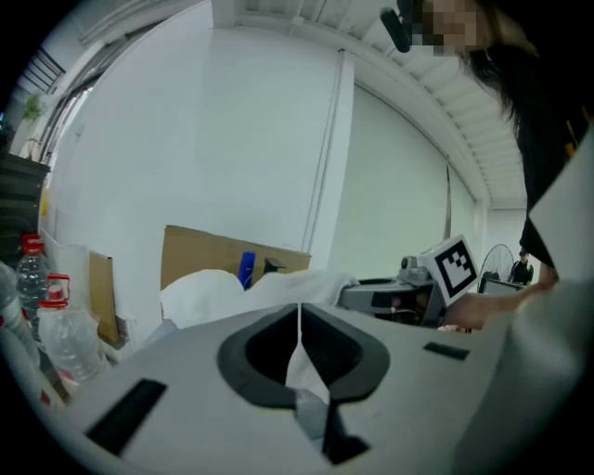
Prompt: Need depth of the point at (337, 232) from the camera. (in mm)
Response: 797

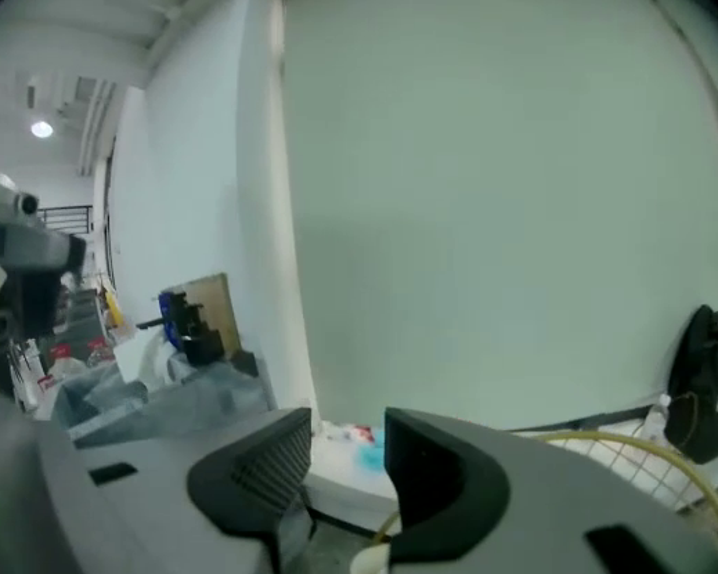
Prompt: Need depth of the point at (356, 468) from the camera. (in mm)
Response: 488

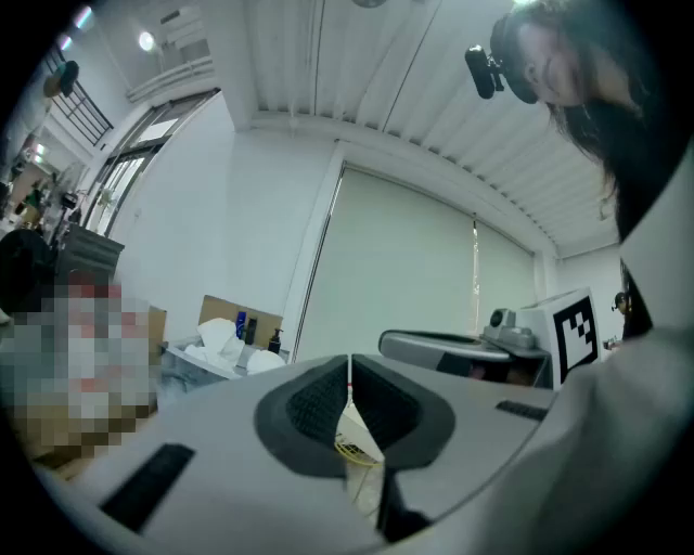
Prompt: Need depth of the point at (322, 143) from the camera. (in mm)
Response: 1341

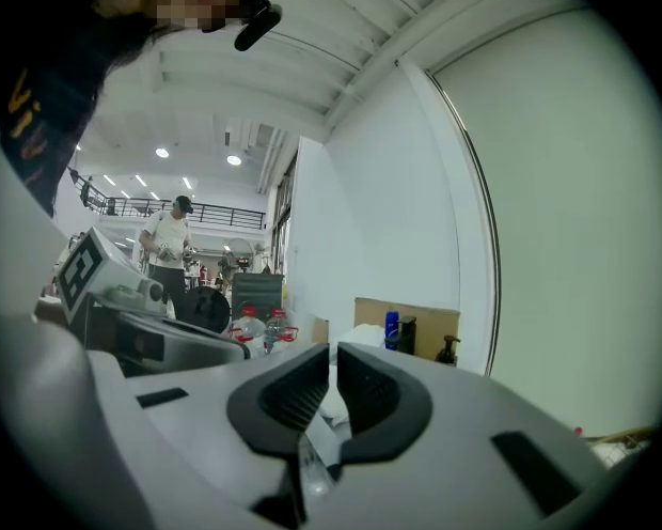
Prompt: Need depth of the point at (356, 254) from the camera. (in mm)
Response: 1033

